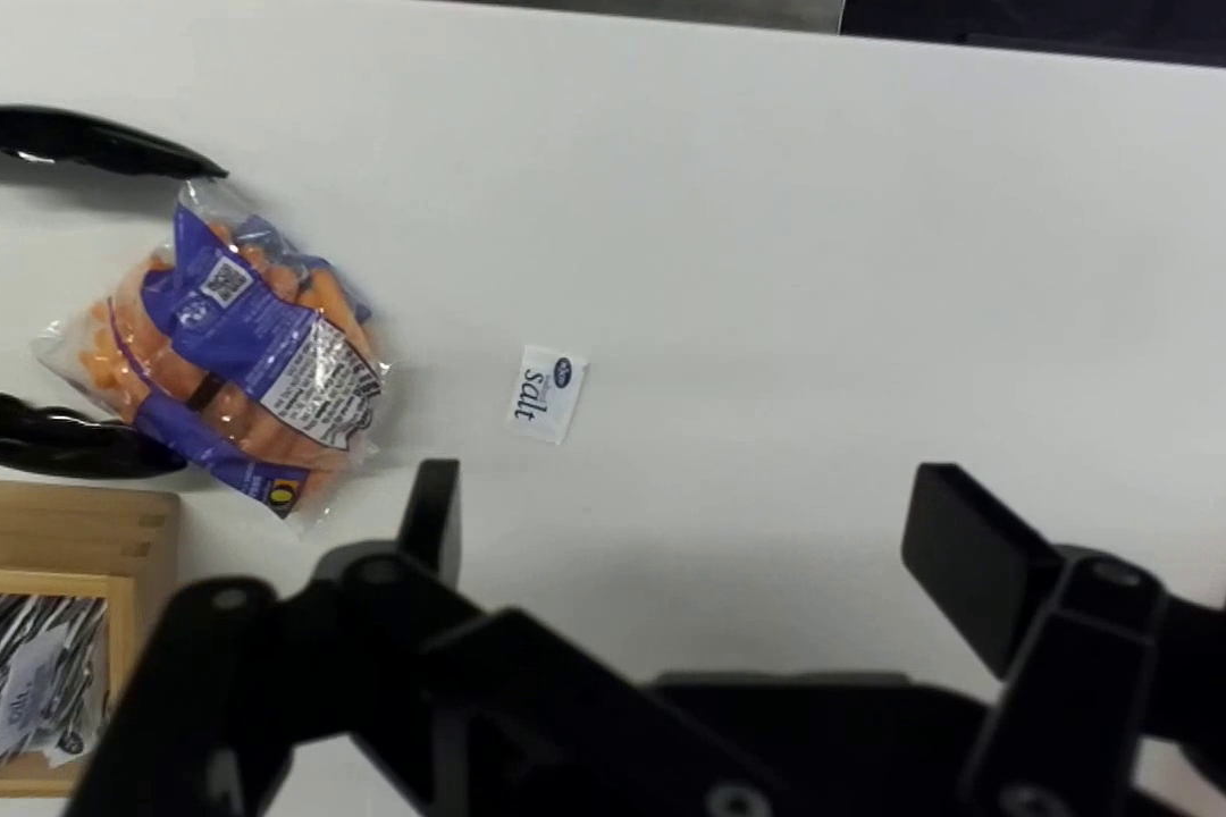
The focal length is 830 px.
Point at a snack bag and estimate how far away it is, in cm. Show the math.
Position in the image: (224, 353)
Endpoints: (130, 272), (368, 446)
Span in the image = √((368 - 130)² + (446 - 272)²) = 295 px
Physical span ≈ 9.7 cm
Depth = focal length · physical span / span in the image = 830 · 9.7 / 295 = 27.3 cm
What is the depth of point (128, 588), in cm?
26.5
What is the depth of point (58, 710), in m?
0.278
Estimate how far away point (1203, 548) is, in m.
0.415
